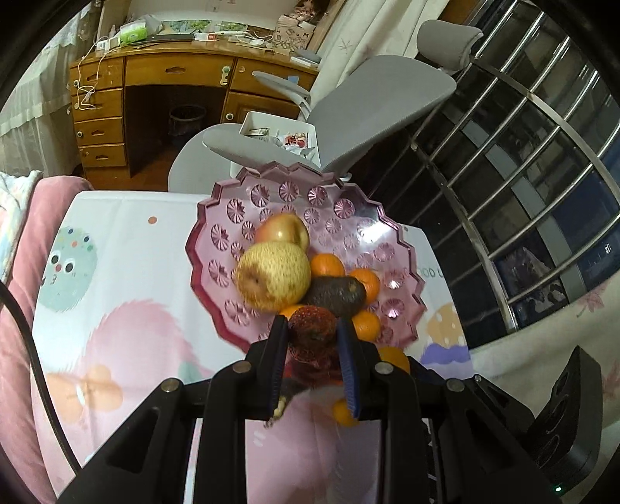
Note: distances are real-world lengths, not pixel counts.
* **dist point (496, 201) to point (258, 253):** 54.9 cm
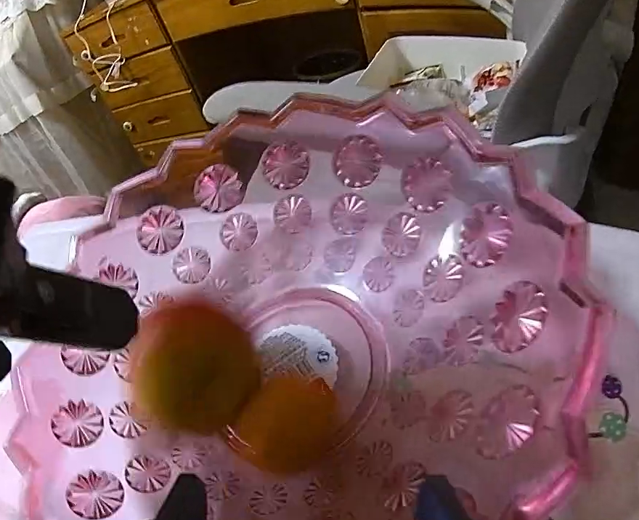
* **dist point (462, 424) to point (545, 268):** 7.2 cm
